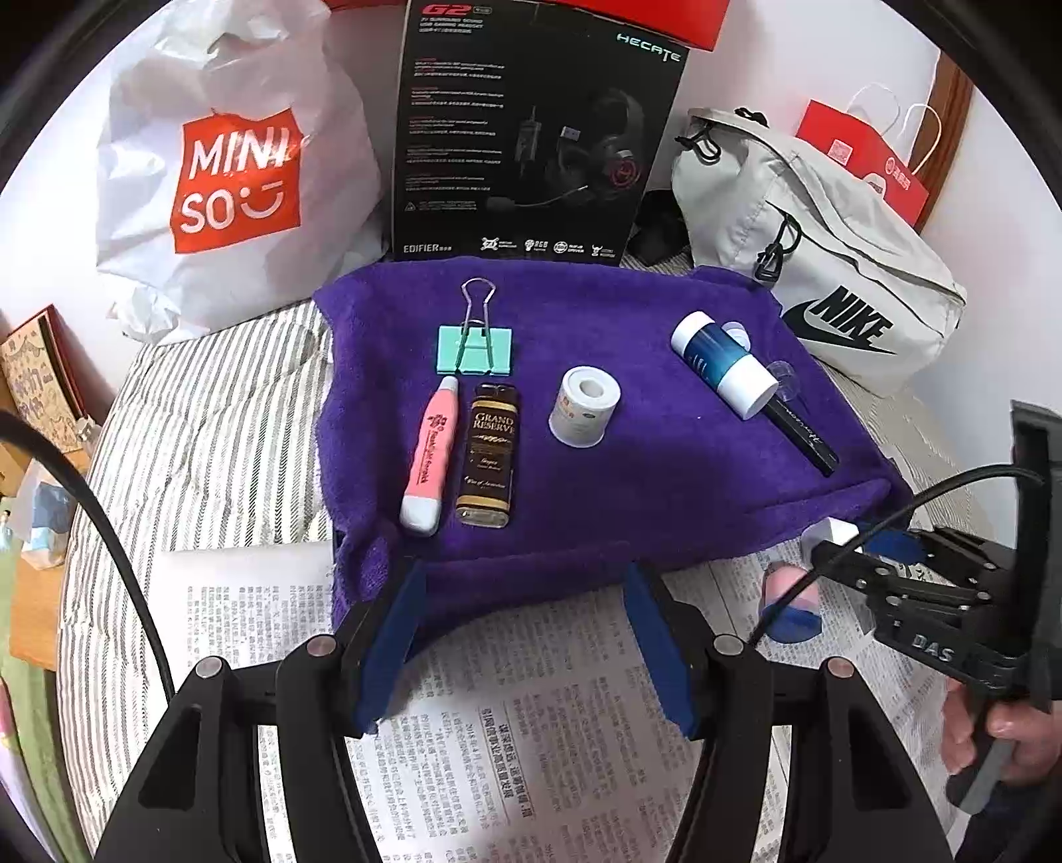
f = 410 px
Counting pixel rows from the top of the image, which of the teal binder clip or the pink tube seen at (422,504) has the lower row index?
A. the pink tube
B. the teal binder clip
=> B
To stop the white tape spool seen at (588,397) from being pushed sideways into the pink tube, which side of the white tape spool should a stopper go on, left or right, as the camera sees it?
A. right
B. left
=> B
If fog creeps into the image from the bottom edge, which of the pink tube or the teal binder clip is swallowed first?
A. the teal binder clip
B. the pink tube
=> B
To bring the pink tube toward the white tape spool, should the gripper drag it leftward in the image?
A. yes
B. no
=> B
